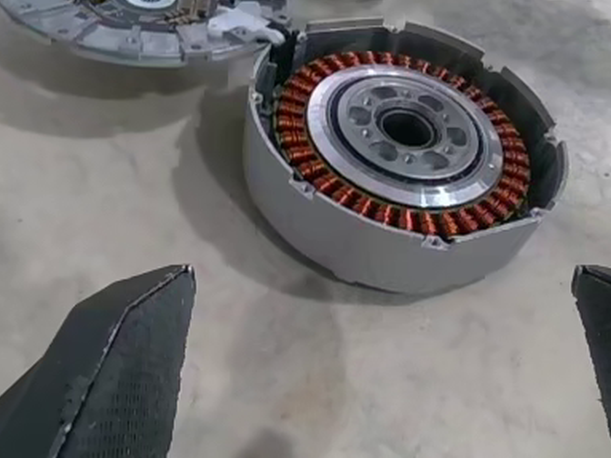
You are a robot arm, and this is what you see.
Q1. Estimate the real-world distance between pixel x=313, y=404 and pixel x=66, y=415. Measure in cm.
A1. Approximately 6.6 cm.

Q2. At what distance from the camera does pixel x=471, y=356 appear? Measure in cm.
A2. 13.4 cm.

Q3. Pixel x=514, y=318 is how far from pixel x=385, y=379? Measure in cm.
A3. I'd say 3.7 cm.

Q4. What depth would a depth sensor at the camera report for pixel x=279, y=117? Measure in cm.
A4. Its depth is about 14.1 cm.

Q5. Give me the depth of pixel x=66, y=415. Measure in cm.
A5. It's 6.1 cm away.

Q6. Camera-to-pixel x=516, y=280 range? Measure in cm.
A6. 15.0 cm from the camera.

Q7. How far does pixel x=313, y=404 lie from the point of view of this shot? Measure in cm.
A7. That's 12.0 cm.

